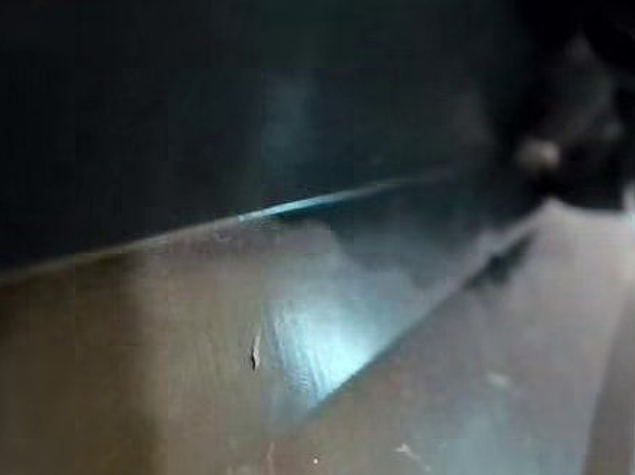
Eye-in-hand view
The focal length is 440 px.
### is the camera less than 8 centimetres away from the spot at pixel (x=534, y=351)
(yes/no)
no

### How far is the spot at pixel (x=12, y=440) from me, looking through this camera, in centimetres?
8.7

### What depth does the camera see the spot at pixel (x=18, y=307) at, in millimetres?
75

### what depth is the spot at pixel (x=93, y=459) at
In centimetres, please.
8.0

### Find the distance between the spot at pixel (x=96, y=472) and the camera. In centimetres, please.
7.9

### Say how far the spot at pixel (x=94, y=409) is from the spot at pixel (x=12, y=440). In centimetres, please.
1.5

